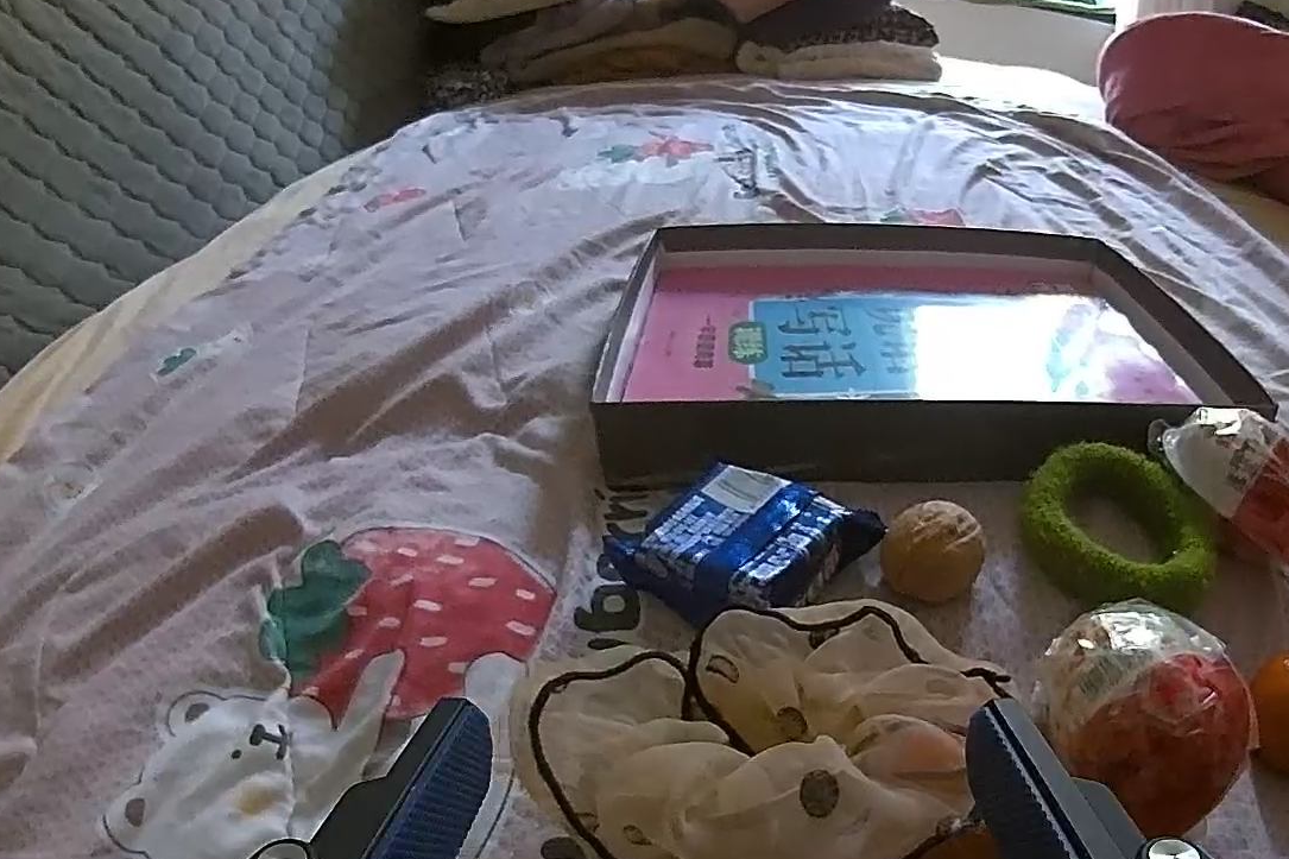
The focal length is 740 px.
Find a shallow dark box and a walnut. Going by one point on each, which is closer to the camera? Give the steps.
Shallow dark box: pixel (651, 441), depth ≈ 27.8 cm
Walnut: pixel (935, 542), depth ≈ 21.9 cm
Comparison: 21.9 < 27.8
Closer to the camera: walnut
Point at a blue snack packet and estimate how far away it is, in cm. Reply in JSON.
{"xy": [750, 537], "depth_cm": 22.0}
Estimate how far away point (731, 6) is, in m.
1.06
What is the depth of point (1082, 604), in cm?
22.4
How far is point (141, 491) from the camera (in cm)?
27.3
